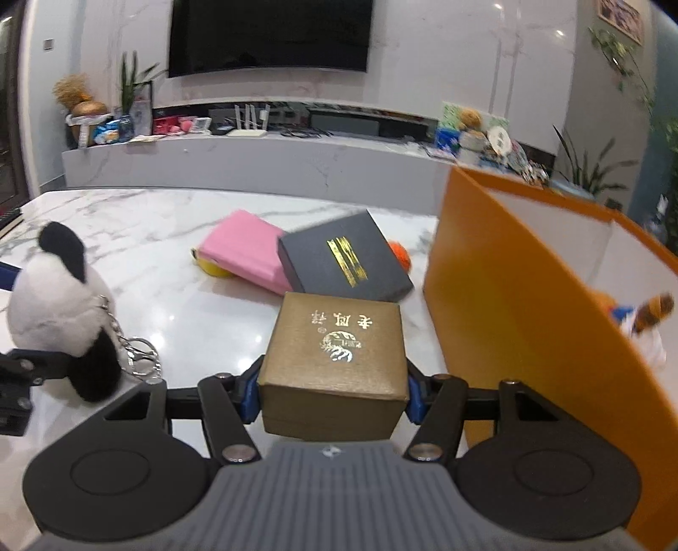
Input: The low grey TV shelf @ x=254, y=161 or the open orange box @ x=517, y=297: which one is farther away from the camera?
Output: Between the low grey TV shelf @ x=254, y=161 and the open orange box @ x=517, y=297, the greater distance from the camera belongs to the low grey TV shelf.
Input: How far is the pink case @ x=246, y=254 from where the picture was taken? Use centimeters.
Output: From the lens, the pink case @ x=246, y=254 is about 25.4 centimeters away.
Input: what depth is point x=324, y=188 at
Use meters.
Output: The estimated depth of point x=324, y=188 from the camera is 1.679 meters.
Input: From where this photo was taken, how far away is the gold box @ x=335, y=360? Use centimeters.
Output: The range from the camera to the gold box @ x=335, y=360 is 11.0 centimeters.
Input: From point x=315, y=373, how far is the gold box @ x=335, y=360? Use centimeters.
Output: The direct distance between point x=315, y=373 and the gold box @ x=335, y=360 works out to 0.9 centimeters.
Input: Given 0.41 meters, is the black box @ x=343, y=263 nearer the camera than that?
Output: Yes
